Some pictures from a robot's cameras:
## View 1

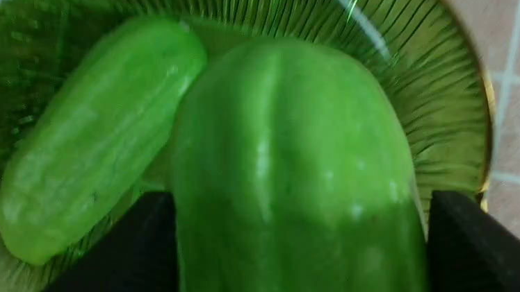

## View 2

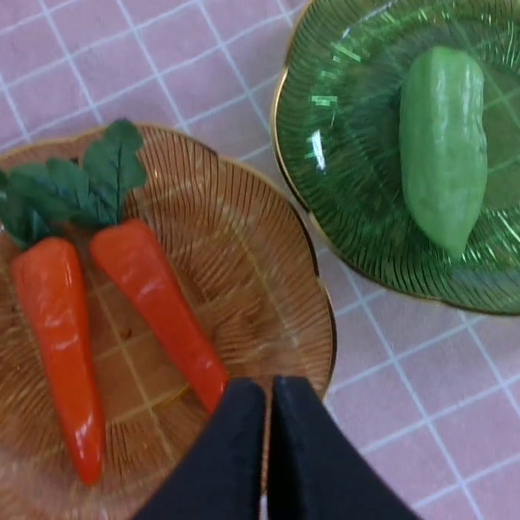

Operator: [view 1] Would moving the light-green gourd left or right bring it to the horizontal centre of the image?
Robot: right
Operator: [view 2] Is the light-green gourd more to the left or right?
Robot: right
